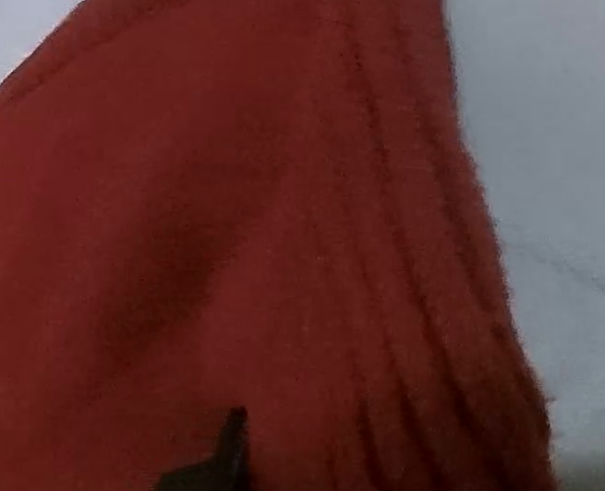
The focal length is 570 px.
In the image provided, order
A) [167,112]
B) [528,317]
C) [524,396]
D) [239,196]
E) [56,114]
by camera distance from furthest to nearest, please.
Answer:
[56,114], [167,112], [239,196], [528,317], [524,396]

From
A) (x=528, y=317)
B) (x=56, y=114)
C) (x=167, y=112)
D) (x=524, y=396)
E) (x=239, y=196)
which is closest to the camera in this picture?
(x=524, y=396)

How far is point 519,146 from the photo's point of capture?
13.8cm

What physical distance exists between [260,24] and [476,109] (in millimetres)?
71

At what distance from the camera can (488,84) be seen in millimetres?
150

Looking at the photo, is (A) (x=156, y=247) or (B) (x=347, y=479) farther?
(A) (x=156, y=247)

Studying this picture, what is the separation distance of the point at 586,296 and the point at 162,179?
4.37 inches

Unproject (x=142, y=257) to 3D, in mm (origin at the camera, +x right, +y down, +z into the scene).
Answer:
(-42, 3, 145)

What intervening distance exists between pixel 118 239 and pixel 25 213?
0.173ft

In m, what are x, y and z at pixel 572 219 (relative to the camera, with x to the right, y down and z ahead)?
(0.063, -0.007, 0.125)

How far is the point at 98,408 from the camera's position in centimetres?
13.7

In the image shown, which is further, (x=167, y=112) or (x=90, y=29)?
(x=90, y=29)

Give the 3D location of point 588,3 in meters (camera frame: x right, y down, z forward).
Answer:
(0.084, -0.074, 0.145)

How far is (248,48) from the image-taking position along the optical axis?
16.6 centimetres

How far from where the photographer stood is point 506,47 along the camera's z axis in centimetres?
15.2

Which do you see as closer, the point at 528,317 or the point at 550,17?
the point at 528,317

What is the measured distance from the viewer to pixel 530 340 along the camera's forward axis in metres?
0.12

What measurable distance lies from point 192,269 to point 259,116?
45mm

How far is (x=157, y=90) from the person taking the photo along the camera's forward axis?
0.566 ft

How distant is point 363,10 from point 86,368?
0.378ft

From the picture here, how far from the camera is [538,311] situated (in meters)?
0.12

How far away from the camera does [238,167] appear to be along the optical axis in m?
0.15

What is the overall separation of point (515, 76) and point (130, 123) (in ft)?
0.38
